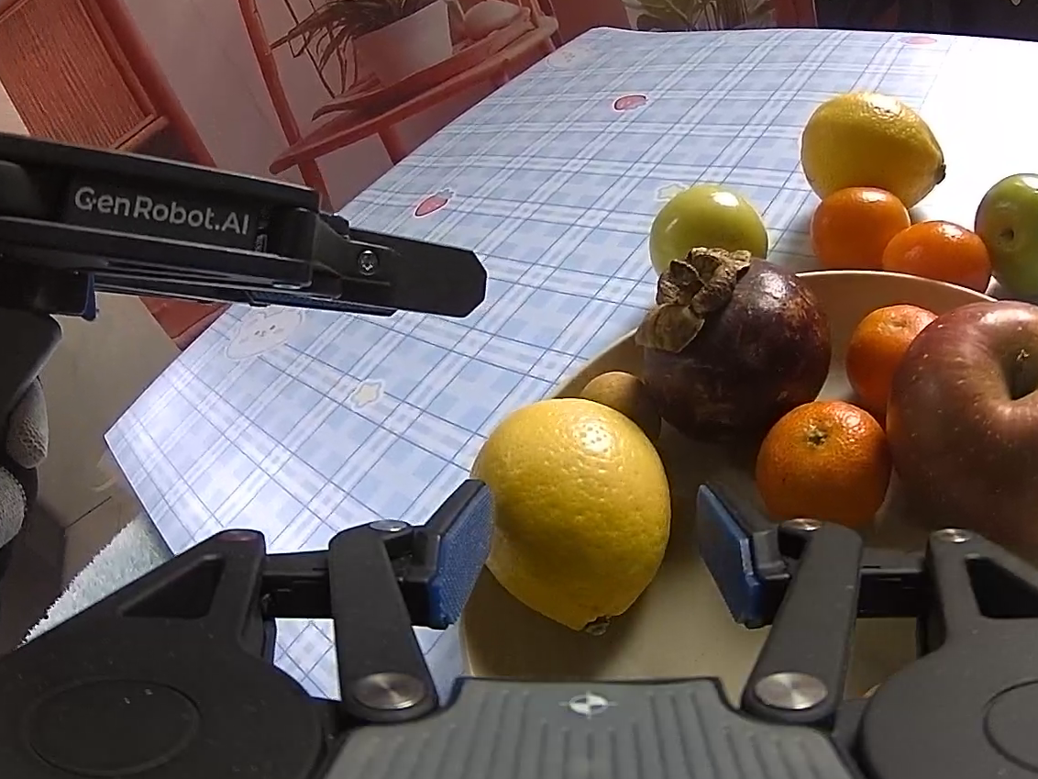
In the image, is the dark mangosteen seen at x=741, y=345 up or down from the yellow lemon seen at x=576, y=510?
Up
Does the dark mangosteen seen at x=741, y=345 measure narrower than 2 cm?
Nope
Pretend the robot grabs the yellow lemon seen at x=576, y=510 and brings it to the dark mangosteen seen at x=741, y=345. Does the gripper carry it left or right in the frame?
Right
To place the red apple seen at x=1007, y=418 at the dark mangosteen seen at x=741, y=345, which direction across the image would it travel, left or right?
Left
